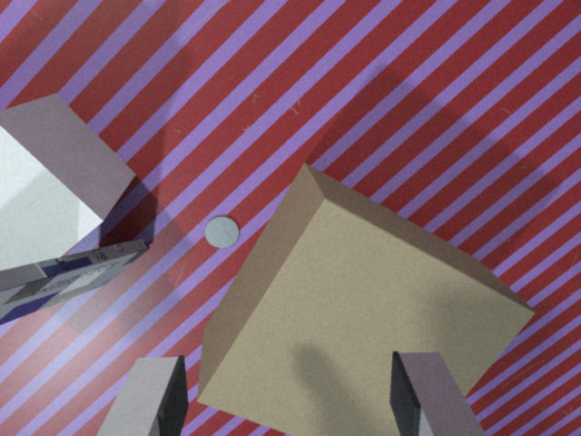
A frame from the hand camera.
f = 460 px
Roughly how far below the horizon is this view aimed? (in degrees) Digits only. 67
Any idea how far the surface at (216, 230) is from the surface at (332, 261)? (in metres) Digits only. 0.101
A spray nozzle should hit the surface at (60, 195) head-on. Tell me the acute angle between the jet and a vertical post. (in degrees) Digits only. 0
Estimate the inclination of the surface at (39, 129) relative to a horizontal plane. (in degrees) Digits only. 90
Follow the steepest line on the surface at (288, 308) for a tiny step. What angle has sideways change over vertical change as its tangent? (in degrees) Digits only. 90
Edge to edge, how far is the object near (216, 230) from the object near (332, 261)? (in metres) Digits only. 0.013
